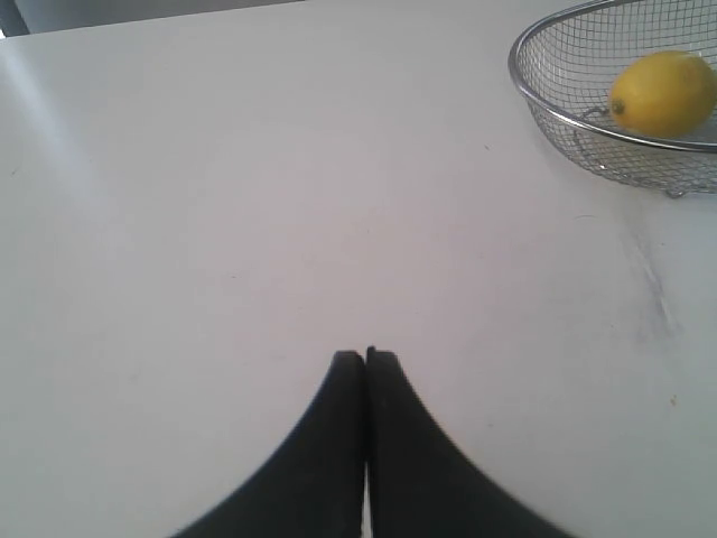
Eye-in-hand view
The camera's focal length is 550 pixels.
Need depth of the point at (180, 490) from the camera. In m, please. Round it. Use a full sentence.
The point at (180, 490) lies at roughly 0.23 meters from the camera.
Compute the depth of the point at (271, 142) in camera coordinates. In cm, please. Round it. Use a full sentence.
Seen from the camera, the point at (271, 142) lies at a depth of 44 centimeters.
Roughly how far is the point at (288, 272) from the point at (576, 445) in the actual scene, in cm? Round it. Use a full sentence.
The estimated distance from the point at (576, 445) to the point at (288, 272) is 18 centimeters.
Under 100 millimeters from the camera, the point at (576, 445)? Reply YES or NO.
NO
